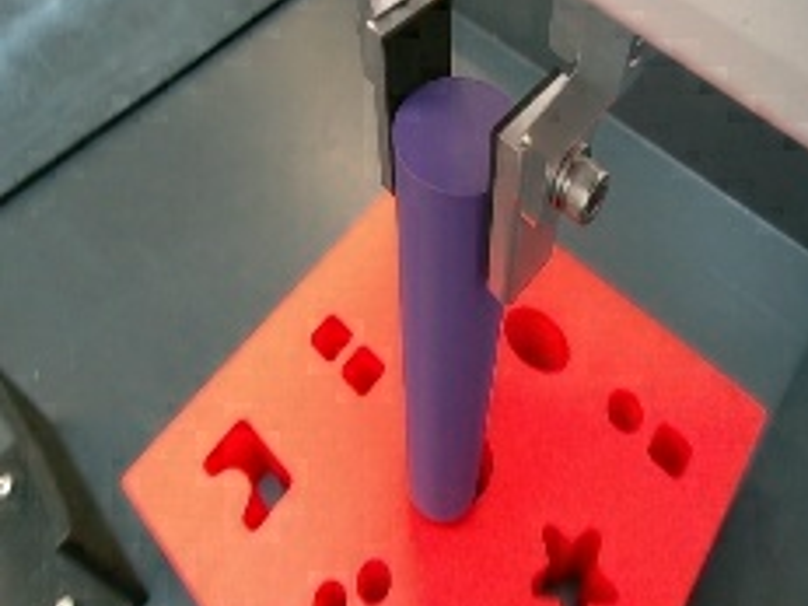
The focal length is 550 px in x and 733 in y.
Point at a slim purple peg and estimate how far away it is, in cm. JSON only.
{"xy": [442, 134], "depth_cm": 13.2}
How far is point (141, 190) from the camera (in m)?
0.42
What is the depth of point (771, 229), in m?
0.39
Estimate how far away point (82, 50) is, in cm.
44.7
